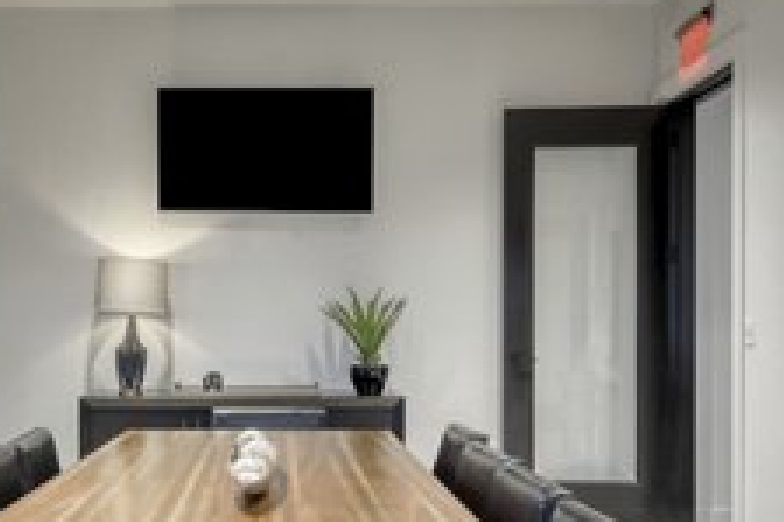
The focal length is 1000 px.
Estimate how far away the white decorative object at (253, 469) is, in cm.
212.1
